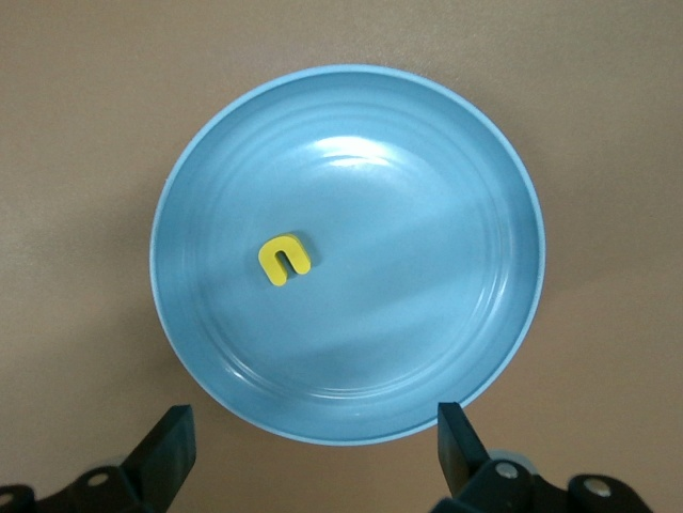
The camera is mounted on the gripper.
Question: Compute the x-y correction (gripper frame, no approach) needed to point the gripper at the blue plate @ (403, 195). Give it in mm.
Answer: right by 43, up by 86

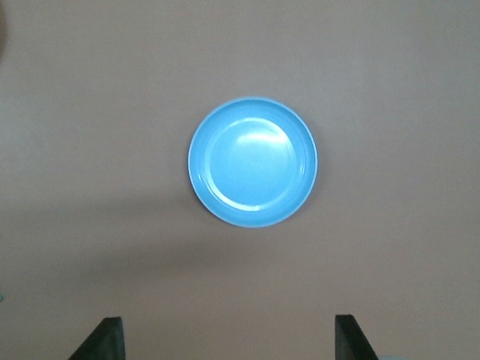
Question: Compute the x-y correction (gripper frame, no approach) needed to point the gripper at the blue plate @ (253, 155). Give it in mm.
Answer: right by 14, up by 67

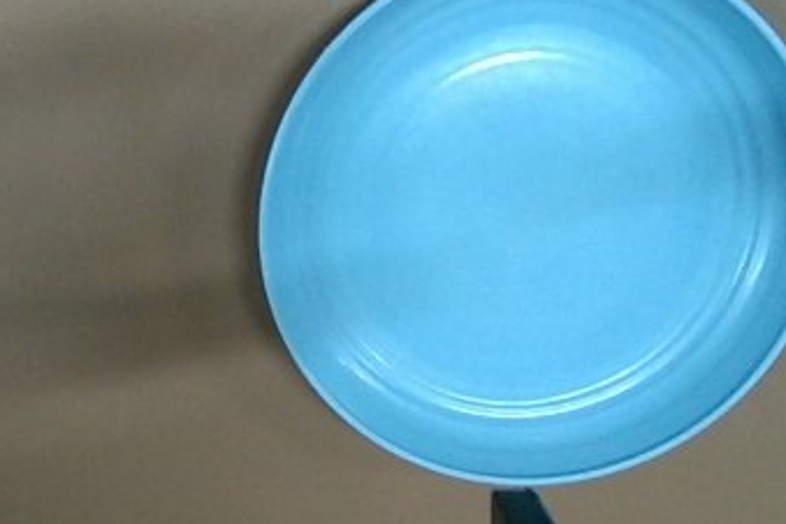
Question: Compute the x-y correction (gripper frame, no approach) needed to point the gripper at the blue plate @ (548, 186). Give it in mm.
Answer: right by 107, up by 37

